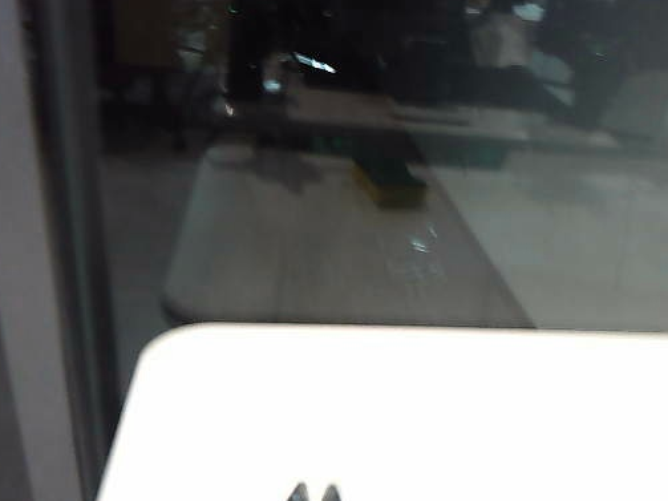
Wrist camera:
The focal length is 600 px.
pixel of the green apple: No green apple in view
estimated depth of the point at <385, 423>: 39.8cm
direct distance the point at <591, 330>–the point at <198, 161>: 36.6cm
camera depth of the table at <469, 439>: 39.2cm
